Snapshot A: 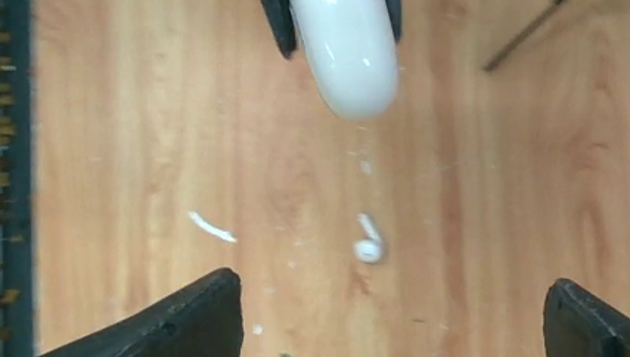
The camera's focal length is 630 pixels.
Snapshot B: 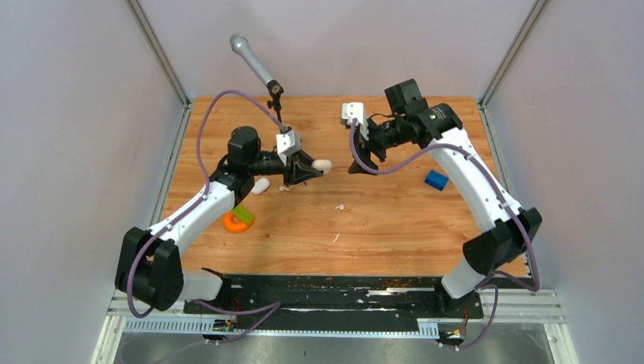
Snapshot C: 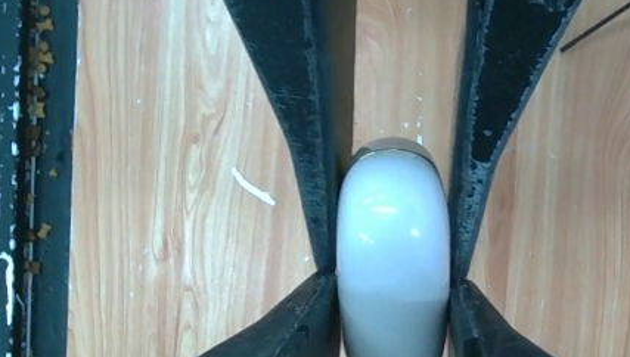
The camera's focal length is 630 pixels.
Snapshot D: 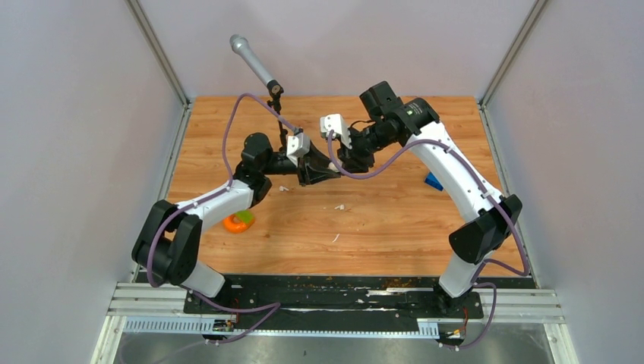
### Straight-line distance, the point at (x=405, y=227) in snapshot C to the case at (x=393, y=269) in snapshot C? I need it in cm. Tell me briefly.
Around 0.8 cm, point to point.

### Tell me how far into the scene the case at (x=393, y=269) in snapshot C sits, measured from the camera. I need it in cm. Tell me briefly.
Somewhere near 11.7 cm.

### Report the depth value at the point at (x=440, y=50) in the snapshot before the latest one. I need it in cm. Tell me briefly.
38.7 cm, roughly.

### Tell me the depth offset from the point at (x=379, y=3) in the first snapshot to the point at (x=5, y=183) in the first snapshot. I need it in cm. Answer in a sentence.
My estimate is 29.1 cm.

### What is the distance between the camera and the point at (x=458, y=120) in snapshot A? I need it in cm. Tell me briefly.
Roughly 41.8 cm from the viewpoint.

